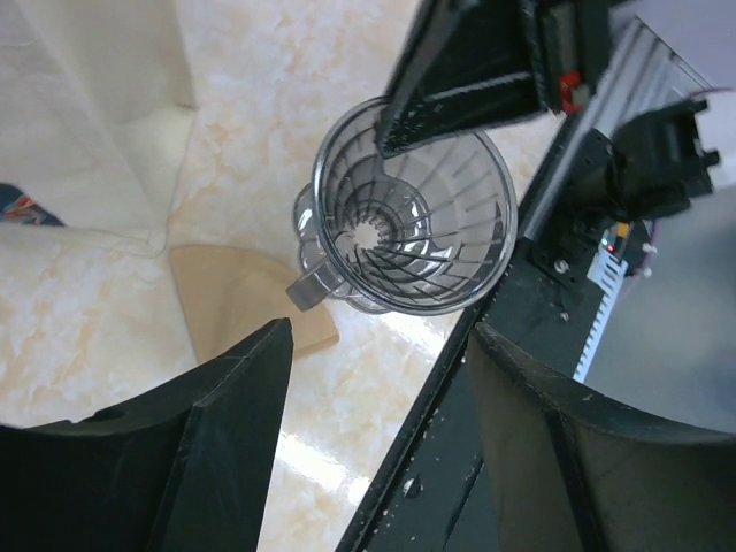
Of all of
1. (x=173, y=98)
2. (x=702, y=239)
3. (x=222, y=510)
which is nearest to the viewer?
(x=222, y=510)

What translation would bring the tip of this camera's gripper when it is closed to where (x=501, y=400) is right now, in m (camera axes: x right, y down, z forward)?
(0.029, 0.010, -0.044)

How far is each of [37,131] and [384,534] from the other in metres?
0.359

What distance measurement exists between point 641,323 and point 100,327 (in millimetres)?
527

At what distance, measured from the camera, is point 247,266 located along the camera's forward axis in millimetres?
375

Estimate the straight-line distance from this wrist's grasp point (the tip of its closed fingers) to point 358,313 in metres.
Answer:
0.251

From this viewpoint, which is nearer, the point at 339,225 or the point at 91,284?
the point at 339,225

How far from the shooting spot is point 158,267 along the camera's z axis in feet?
1.162

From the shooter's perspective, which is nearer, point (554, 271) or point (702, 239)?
point (554, 271)

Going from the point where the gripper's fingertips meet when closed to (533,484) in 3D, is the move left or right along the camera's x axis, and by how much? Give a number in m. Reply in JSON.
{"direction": "right", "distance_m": 0.029}

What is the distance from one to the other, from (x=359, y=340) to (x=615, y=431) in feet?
1.107

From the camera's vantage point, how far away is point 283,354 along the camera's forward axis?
5.46 inches

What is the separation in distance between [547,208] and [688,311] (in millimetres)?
218

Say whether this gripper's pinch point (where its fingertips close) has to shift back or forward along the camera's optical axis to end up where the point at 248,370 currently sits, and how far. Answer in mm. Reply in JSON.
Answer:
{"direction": "back", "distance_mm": 46}

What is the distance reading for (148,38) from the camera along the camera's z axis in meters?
0.281

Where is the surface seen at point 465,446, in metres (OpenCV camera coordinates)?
(0.082, 0.153, 0.402)

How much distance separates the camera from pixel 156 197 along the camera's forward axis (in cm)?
35.6

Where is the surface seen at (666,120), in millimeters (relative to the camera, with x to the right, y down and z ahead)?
(240, -128, 364)

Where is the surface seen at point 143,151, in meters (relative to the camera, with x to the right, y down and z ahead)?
(-0.177, -0.096, 0.342)

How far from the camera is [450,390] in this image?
41.0cm

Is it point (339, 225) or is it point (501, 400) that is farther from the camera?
point (339, 225)

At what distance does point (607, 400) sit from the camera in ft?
0.277

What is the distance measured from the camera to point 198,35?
403mm

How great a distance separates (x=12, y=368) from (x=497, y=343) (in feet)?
1.136

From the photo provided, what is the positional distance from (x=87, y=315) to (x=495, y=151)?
30.8 centimetres

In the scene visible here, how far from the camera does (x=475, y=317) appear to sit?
1.431ft

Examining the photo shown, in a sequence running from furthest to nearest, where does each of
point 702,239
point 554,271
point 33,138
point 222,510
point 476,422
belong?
point 702,239 → point 554,271 → point 476,422 → point 33,138 → point 222,510
